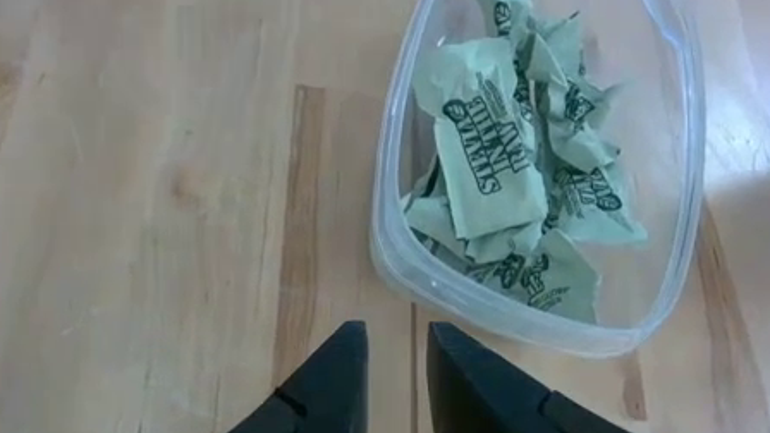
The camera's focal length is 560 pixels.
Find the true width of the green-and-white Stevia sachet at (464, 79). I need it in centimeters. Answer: Somewhere near 2.9 centimetres.
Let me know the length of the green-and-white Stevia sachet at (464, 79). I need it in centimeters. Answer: Estimated 5.9 centimetres.
